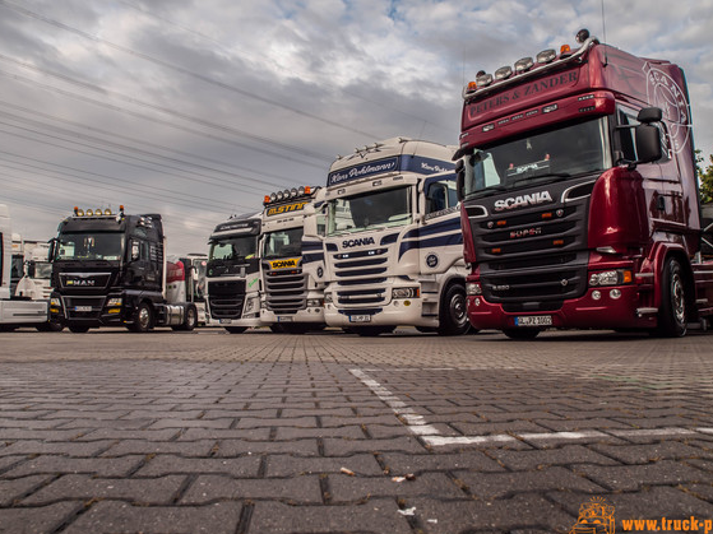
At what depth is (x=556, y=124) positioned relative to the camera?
8466mm

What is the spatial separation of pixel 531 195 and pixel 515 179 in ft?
1.73

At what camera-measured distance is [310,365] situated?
598 centimetres

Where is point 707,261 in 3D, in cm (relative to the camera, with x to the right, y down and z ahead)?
(606, -9, 993)

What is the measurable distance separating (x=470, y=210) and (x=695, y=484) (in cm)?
791

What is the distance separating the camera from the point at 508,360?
632 cm

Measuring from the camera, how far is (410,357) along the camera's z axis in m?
6.83

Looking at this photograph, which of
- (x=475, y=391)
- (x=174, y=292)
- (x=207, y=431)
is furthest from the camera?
(x=174, y=292)

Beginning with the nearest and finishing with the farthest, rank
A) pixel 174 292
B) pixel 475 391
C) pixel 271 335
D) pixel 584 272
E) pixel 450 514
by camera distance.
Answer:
pixel 450 514, pixel 475 391, pixel 584 272, pixel 271 335, pixel 174 292

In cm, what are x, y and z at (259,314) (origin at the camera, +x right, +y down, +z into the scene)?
(-272, 133, 1630)

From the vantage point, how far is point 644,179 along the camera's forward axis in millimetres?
8189

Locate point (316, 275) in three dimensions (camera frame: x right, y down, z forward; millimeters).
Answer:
(-980, 222, 14397)

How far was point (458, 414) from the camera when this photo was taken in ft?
9.86

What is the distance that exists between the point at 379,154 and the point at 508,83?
12.6 feet

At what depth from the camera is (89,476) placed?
1.94 m

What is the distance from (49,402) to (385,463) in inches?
97.8

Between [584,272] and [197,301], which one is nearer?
[584,272]

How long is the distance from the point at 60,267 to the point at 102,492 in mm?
17416

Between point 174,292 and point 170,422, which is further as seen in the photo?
point 174,292

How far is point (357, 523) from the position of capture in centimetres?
152

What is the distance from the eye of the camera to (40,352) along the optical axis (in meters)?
8.33

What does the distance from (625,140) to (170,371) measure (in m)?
6.65

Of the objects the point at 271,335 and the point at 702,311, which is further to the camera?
the point at 271,335
